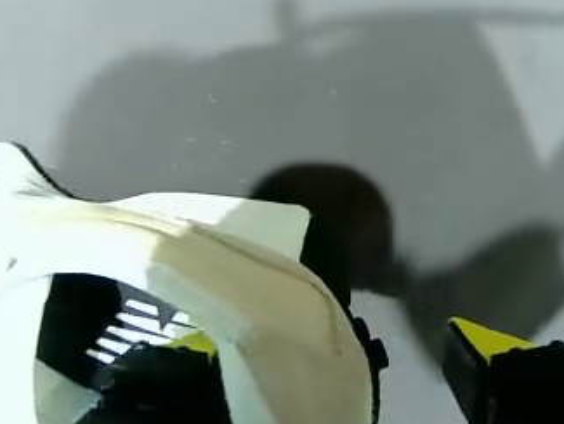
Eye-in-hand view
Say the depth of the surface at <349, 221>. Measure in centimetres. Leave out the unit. 16.1
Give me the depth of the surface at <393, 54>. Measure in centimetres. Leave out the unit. 15.3
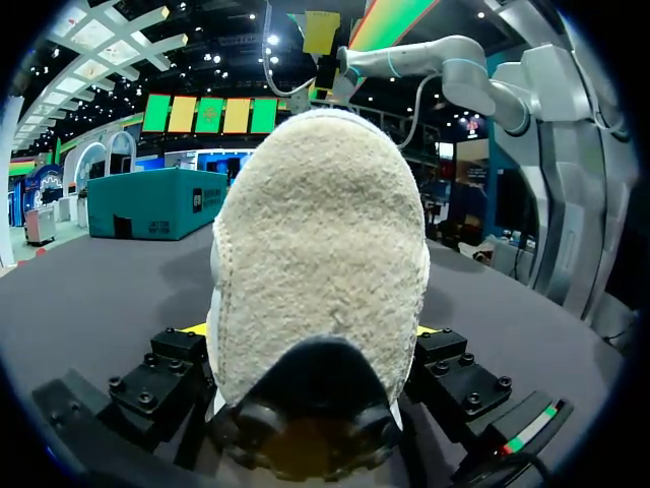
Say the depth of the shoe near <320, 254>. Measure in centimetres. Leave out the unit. 5.7
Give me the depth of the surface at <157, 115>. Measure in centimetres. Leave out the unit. 350.0
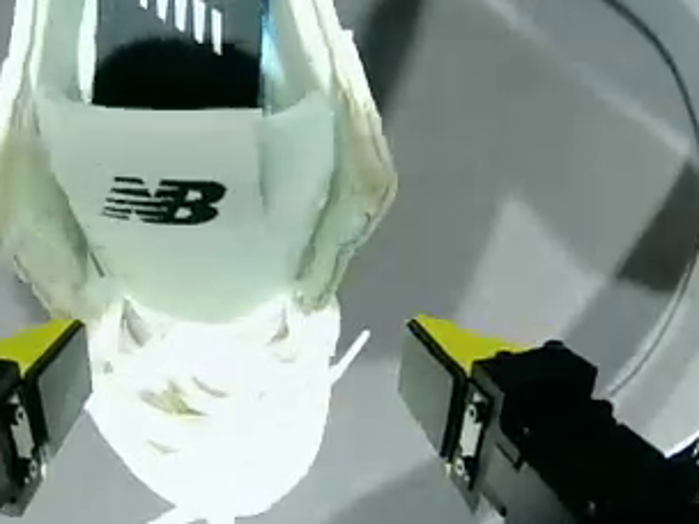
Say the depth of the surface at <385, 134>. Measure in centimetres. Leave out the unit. 22.0
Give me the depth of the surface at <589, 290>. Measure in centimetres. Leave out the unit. 31.3
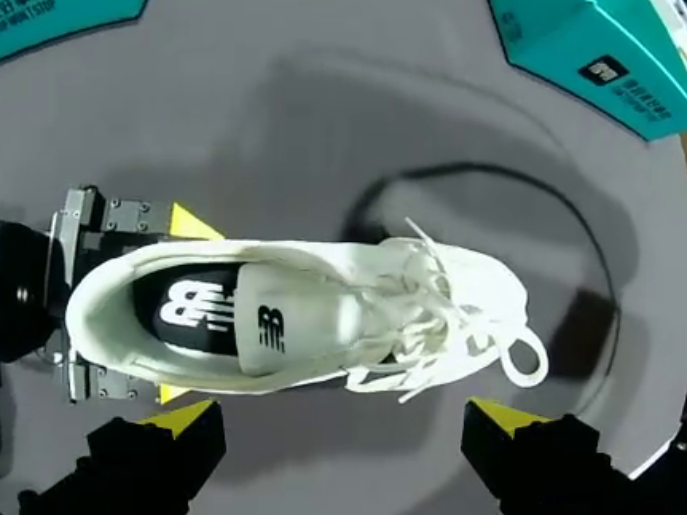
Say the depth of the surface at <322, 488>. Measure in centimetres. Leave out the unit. 23.8
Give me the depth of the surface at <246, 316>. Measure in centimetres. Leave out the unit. 16.2
